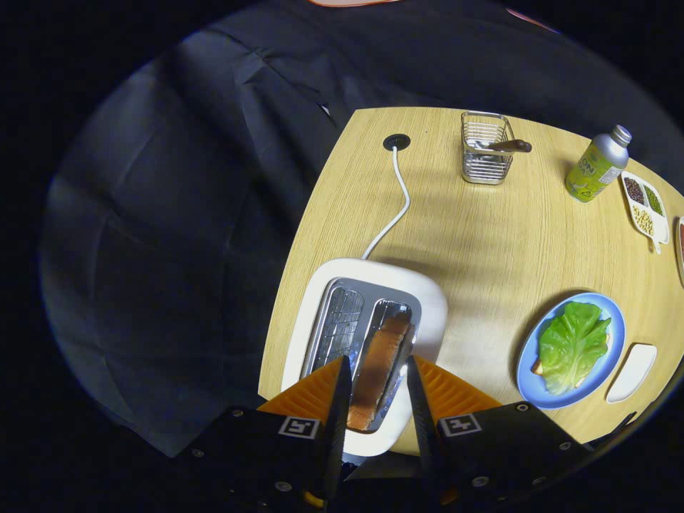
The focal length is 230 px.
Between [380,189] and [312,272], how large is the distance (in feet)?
0.681

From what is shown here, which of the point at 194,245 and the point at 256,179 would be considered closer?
the point at 194,245

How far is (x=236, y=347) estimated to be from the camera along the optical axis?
1.965 ft

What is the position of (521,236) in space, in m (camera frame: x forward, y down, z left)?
(0.271, -0.037, -0.261)

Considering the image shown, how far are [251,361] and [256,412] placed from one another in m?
0.690

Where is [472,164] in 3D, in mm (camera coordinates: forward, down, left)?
(278, -159, -182)

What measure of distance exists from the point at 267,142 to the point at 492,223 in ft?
2.220

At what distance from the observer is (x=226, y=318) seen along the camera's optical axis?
59.1cm

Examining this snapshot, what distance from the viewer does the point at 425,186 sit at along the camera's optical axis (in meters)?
0.363

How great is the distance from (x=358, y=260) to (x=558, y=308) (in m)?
0.275

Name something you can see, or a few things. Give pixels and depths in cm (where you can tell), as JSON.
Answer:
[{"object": "bottle", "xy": [597, 167]}, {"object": "blue plate", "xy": [617, 324]}, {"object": "toaster", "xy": [371, 285], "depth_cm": 18.7}, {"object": "basket", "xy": [485, 154], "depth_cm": 23.5}, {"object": "table", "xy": [485, 235], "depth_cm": 29.8}]

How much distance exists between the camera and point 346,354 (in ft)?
0.619

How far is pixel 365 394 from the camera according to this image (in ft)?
0.418

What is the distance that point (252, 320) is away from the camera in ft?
2.193

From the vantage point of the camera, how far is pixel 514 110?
352 millimetres

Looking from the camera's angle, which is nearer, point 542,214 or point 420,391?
point 420,391

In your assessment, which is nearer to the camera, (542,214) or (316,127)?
(542,214)

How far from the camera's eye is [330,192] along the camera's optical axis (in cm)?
44.7
